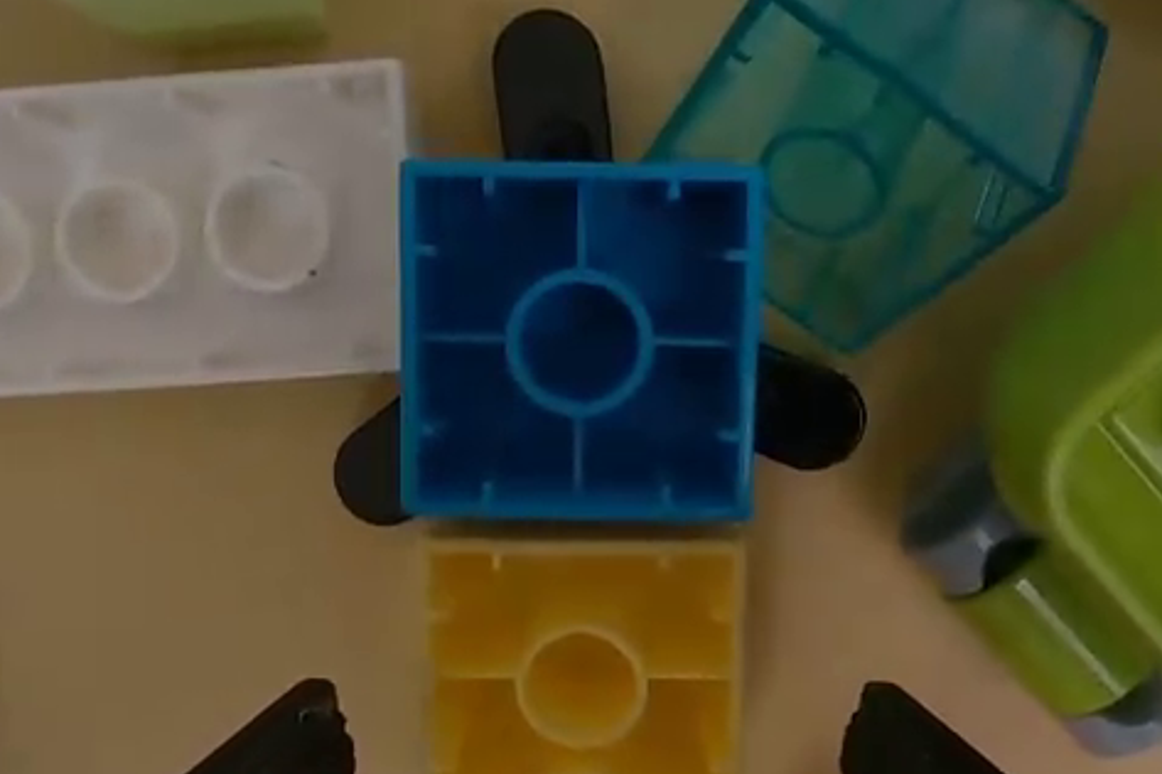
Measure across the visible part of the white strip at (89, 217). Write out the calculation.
Real span ≈ 3.2 cm
Endpoints: (80, 88), (103, 389)
Span in the image = √((103 - 80)² + (389 - 88)²) = 302 px
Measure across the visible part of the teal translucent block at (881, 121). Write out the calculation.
Real span ≈ 3.2 cm
Endpoints: (740, 11), (1021, 231)
Span in the image = √((1021 - 740)² + (231 - 11)²) = 357 px
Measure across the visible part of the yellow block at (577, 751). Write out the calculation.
Real span ≈ 3.0 cm
Endpoints: (433, 751), (733, 751)
Span in the image = 733 - 433 = 300 px
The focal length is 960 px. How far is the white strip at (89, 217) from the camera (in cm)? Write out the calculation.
Depth = focal length × real span / span in the image = 960 × 3.2 / 302 = 10.2 cm
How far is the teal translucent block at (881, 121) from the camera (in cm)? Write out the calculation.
Depth = focal length × real span / span in the image = 960 × 3.2 / 357 = 8.6 cm
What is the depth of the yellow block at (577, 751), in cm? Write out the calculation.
Depth = focal length × real span / span in the image = 960 × 3.0 / 300 = 9.6 cm
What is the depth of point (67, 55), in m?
0.11
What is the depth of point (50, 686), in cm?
12.2
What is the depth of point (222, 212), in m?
0.10
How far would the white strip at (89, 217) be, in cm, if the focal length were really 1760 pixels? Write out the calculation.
Depth = focal length × real span / span in the image = 1760 × 3.2 / 302 = 18.6 cm
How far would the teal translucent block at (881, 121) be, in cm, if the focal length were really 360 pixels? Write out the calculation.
Depth = focal length × real span / span in the image = 360 × 3.2 / 357 = 3.2 cm
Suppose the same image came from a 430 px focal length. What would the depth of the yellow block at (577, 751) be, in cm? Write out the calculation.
Depth = focal length × real span / span in the image = 430 × 3.0 / 300 = 4.3 cm
